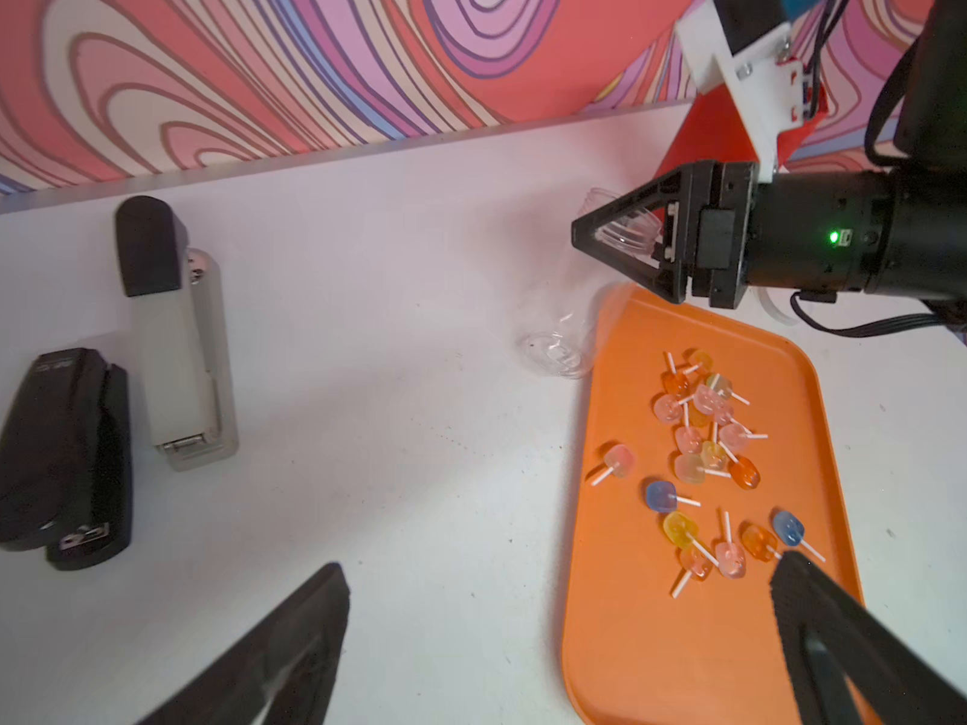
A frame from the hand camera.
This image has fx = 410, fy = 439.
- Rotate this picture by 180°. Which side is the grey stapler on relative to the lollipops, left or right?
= right
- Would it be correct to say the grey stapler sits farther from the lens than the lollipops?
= no
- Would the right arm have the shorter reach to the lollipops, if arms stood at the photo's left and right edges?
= yes
